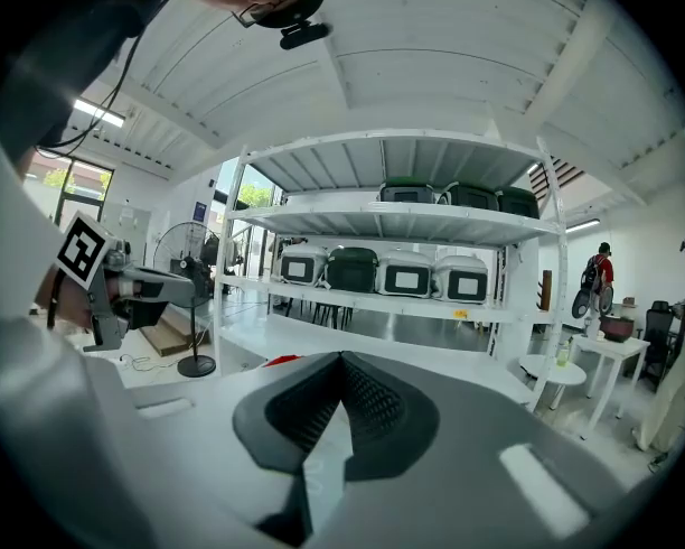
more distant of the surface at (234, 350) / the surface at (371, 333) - the surface at (371, 333)
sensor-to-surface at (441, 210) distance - 0.6m
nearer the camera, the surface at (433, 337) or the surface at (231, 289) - the surface at (433, 337)
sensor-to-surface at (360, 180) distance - 1.2m
